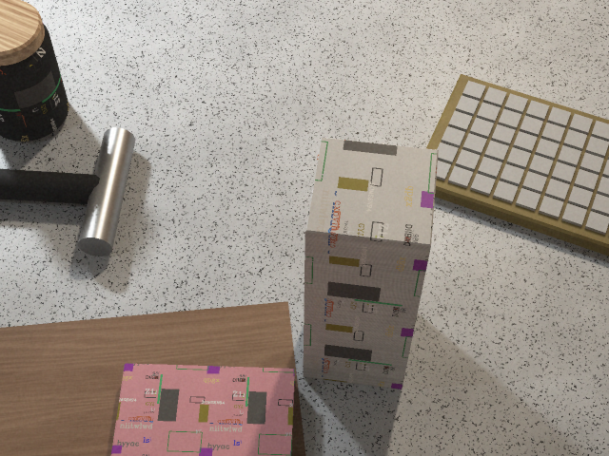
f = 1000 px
(1) I'd like the distance from the camera to the hammer at [83, 190].
1) 135cm
2) 228cm
3) 80cm
Solution: 3
(2) I want to know how far pixel [422, 303] is from the camera.
1) 77cm
2) 39cm
3) 20cm
Solution: 1
(3) Give the depth of the box at [365, 259] relative to the camera.
1) 28cm
2) 14cm
3) 59cm
Solution: 3
(4) What's the depth of pixel [525, 242] in this frame?
1) 143cm
2) 45cm
3) 80cm
Solution: 3
(5) What distance is pixel [530, 142] from the camera at?
1) 46cm
2) 84cm
3) 153cm
Solution: 2
(6) How far do you reckon pixel [298, 62] is from the hammer at [83, 190]?
1) 13cm
2) 24cm
Solution: 2
